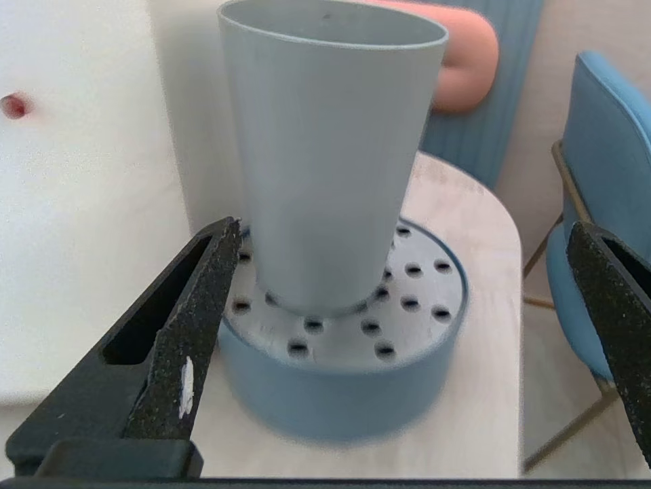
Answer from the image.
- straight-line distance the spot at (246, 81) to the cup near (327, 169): 0.040 metres
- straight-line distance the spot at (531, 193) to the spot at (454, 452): 1.154 metres
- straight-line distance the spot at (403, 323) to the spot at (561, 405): 1.090 metres
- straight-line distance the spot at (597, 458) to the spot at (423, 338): 1.042 metres
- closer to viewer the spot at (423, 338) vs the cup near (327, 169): the cup near (327, 169)
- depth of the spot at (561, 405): 1.058 metres
